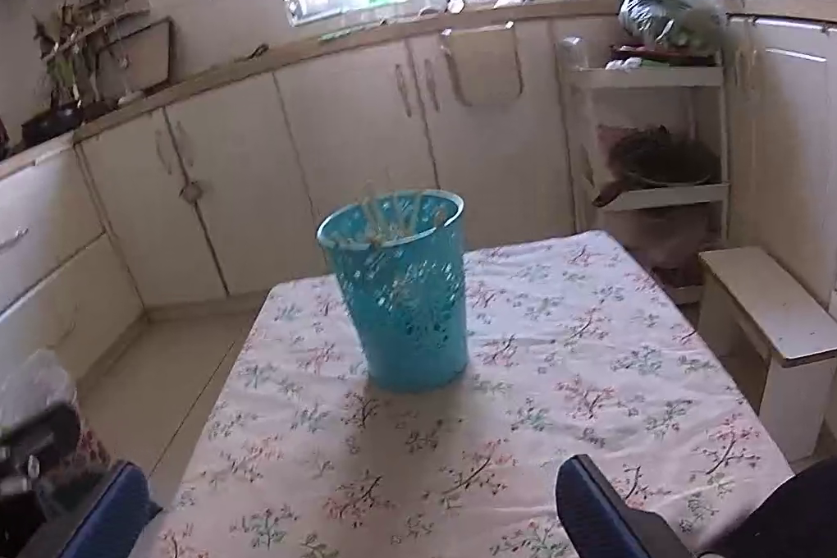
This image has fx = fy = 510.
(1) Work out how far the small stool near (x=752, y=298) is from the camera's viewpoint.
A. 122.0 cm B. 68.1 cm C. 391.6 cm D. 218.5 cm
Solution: B
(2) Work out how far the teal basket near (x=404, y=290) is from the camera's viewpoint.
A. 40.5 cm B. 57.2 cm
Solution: A
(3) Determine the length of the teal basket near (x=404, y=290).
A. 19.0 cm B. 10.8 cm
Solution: A
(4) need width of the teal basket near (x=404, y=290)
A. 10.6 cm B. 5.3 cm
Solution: A
